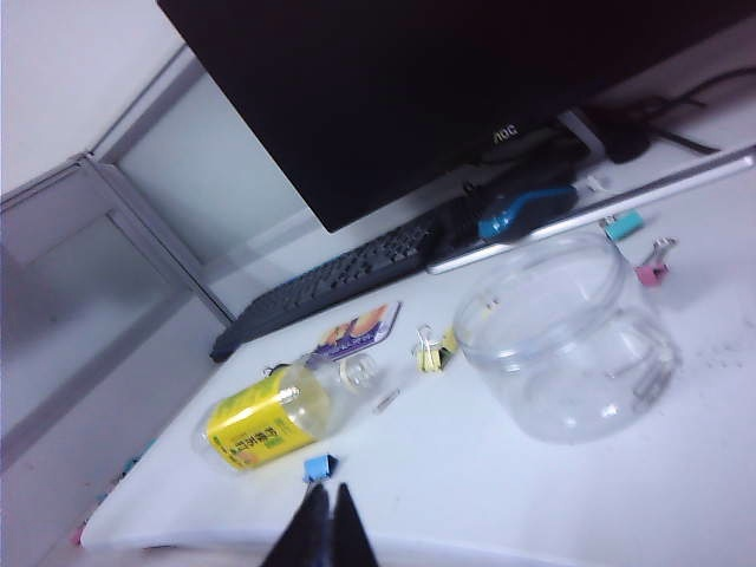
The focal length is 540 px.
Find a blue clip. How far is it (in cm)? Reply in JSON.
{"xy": [318, 468], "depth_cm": 39.5}
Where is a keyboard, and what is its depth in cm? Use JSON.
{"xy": [330, 284], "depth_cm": 70.8}
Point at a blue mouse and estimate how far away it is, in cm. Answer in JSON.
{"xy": [525, 206], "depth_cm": 48.6}
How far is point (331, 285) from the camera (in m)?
0.699
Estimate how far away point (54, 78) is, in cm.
88.0
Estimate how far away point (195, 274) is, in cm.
102.2
